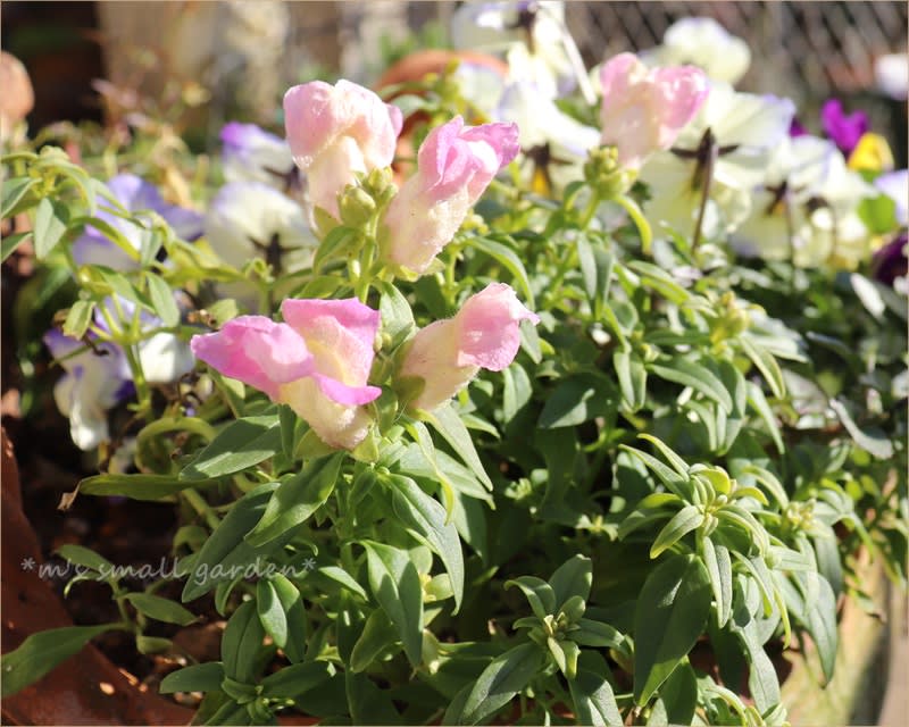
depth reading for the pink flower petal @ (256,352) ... 29.4 cm
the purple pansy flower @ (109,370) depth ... 41.8 cm
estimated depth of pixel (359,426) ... 30.8 cm
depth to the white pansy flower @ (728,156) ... 44.5 cm
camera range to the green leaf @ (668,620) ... 32.8 cm
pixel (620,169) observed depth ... 38.1 cm
